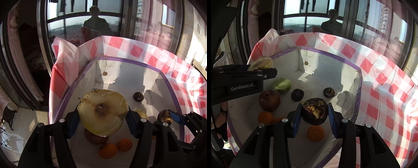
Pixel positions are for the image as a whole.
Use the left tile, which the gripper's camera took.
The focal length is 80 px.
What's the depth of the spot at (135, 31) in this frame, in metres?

The camera is 0.366 m from the spot at (135, 31).

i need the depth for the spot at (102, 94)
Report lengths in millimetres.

About 106 mm.

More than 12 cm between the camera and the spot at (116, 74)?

Yes

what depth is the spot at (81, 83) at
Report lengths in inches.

Close to 7.5 in.

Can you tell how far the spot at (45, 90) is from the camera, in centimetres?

It's roughly 111.1 cm from the lens.

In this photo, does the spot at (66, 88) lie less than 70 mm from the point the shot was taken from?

No

